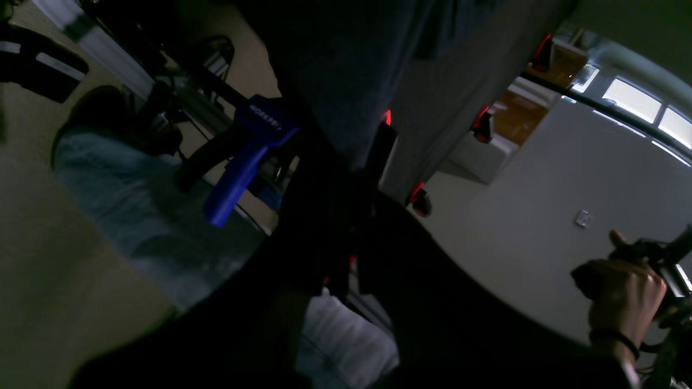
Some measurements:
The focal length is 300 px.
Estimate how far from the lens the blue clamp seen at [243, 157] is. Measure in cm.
24 cm
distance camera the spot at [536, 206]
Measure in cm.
177 cm
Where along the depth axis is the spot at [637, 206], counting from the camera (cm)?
167 cm
